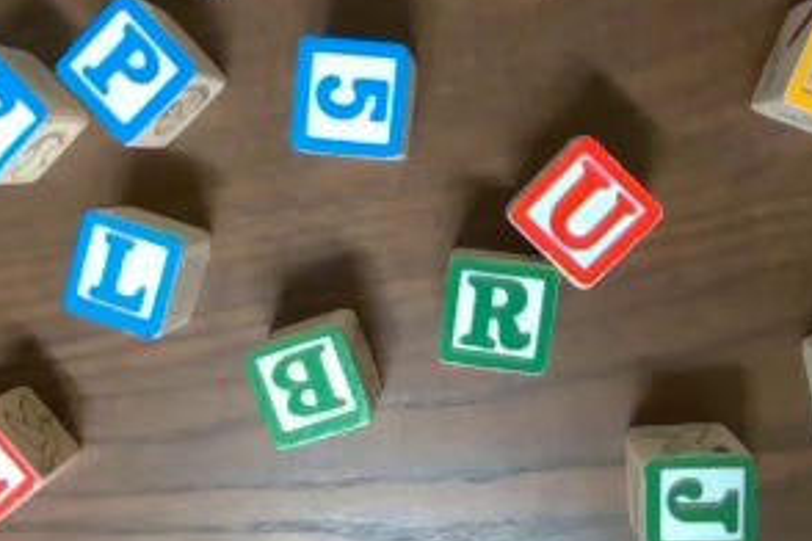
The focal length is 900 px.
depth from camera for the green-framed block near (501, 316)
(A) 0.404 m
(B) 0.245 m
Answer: (B)
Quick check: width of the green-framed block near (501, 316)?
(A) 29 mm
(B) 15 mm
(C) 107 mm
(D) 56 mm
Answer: (A)
